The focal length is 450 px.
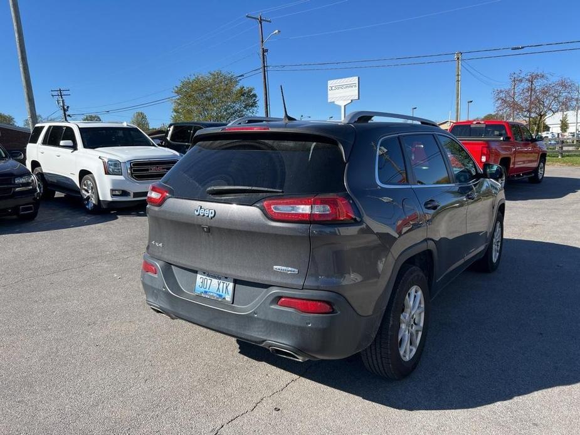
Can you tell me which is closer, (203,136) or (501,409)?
(501,409)

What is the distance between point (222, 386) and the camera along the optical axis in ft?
10.1

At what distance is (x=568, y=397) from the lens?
2.94 metres

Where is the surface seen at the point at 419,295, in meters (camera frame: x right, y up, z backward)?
(0.94, -0.57, -3.29)

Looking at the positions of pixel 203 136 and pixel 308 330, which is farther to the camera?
pixel 203 136

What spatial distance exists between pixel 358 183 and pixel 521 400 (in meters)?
1.75

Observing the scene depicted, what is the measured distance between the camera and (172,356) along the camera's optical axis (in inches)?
136

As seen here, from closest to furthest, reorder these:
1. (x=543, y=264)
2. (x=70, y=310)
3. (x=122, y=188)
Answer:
(x=70, y=310) → (x=543, y=264) → (x=122, y=188)

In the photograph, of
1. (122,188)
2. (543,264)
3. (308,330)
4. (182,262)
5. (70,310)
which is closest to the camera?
(308,330)

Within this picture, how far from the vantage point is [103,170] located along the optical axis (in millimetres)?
8867

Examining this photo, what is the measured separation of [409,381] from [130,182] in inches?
285

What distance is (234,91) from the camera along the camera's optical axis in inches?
1925

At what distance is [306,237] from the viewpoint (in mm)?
2537

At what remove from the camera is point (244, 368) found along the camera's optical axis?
3303 mm

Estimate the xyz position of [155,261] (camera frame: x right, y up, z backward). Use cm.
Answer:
(-98, -32, -328)

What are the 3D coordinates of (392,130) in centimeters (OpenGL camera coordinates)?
(76, 65, -338)

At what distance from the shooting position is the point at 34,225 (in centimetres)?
849

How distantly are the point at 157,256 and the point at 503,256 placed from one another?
4971 mm

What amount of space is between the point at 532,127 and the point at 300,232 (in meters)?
40.6

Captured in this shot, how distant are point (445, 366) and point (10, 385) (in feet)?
9.99

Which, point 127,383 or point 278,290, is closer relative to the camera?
point 278,290

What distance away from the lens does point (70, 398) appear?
115 inches

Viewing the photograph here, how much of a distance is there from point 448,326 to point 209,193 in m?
2.47
